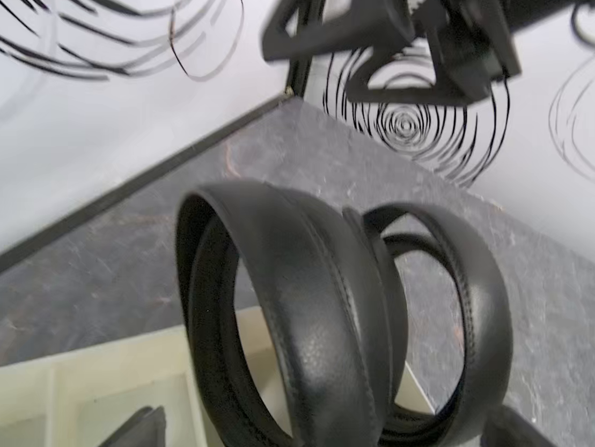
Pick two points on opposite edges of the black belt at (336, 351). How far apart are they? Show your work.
Real size ≈ 18.3 cm
Edge pixels: (194, 366), (511, 333)
Size in pixels = sqrt((511 - 194)^2 + (366 - 333)^2) = 319 px
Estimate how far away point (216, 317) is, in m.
0.23
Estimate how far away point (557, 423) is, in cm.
33.6
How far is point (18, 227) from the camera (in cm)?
34.0
